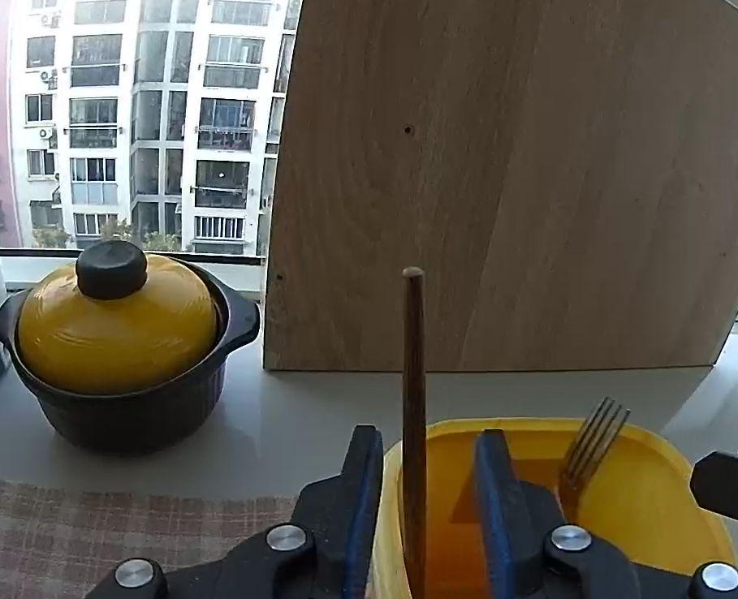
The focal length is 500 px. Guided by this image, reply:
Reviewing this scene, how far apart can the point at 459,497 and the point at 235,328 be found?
0.187m

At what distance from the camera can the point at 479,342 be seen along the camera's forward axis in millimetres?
446

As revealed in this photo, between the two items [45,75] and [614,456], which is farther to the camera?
[45,75]

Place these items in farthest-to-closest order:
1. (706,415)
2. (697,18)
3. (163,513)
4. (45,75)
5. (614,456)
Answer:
(706,415)
(45,75)
(697,18)
(163,513)
(614,456)

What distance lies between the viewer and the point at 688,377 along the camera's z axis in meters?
0.511

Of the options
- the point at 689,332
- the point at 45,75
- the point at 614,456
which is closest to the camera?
the point at 614,456

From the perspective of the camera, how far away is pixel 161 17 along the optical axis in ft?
1.214

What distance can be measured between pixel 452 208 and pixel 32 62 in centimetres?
42.3

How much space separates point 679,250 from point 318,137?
1.233ft

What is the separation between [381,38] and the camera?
31.4cm

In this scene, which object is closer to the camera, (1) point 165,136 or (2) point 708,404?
(1) point 165,136

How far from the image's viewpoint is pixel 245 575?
2.76 inches

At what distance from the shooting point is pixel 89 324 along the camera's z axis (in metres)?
0.279

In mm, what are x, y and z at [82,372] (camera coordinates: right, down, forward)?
(-175, 42, 266)

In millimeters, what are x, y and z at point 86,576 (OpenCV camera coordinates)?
(-173, 159, 228)

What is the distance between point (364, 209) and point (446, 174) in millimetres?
68

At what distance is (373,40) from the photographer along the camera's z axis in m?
0.315

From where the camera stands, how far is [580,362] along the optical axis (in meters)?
0.483

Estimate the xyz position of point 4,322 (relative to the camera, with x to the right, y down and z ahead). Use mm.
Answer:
(-261, 13, 286)

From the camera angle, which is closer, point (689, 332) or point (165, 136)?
point (165, 136)

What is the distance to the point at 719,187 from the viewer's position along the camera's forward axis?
0.419 metres

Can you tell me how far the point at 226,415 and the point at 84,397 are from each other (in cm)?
13.1

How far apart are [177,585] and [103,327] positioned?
0.817ft
